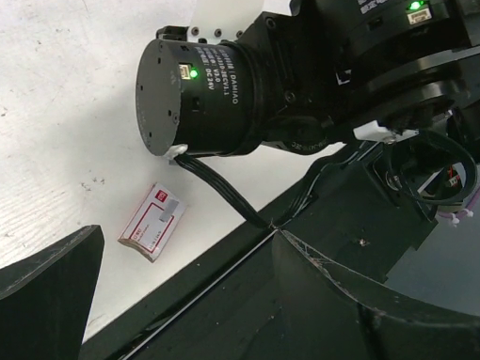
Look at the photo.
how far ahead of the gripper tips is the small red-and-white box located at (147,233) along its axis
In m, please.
About 0.111 metres.

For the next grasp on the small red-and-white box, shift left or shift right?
Left.

